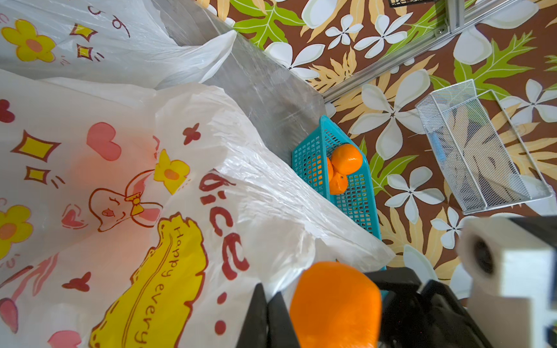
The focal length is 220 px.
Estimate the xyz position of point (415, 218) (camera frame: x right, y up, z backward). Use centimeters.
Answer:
(38.6, -11.9, -64.1)

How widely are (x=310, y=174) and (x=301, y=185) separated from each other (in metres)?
0.272

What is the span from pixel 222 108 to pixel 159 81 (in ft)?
0.592

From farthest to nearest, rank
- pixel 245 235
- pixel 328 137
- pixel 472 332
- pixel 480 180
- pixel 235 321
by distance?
pixel 480 180, pixel 328 137, pixel 472 332, pixel 245 235, pixel 235 321

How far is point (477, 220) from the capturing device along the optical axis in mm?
137

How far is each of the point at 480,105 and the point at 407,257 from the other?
41.4cm

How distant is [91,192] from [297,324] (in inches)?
8.23

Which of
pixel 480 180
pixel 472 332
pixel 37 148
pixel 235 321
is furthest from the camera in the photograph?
pixel 480 180

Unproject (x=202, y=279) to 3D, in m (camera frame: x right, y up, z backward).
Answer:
(-0.039, -0.050, -0.109)

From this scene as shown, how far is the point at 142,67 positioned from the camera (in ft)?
0.893

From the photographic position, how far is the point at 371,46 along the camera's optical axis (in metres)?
0.655

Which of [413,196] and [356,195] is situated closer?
[356,195]

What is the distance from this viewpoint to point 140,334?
0.102m

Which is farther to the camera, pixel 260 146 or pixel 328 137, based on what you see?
pixel 328 137

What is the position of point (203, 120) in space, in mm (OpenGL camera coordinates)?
(-56, 37, -157)

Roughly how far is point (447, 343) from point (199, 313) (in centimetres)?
16.1

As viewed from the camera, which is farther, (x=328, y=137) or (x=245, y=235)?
(x=328, y=137)

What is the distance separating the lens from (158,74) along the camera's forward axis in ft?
0.934

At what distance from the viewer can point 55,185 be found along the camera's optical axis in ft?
0.596

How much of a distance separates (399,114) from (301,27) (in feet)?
1.276

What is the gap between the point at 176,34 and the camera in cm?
34.6

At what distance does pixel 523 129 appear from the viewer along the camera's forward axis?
531 millimetres

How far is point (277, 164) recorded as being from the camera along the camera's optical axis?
17.2 centimetres
